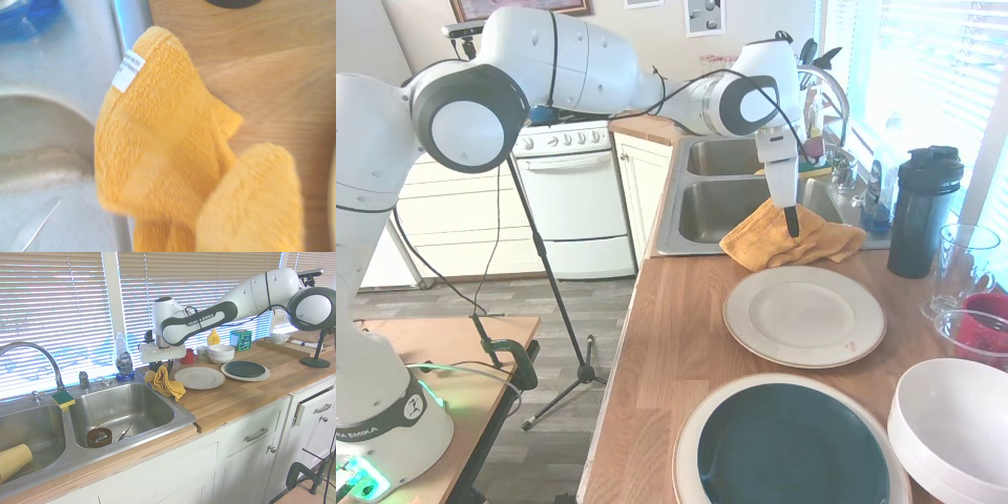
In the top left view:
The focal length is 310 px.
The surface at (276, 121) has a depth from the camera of 23 centimeters.
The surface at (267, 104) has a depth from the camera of 23 centimeters.
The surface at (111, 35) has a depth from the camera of 24 centimeters.
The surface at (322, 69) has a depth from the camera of 24 centimeters.
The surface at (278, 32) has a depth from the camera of 24 centimeters.
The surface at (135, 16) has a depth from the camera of 24 centimeters.
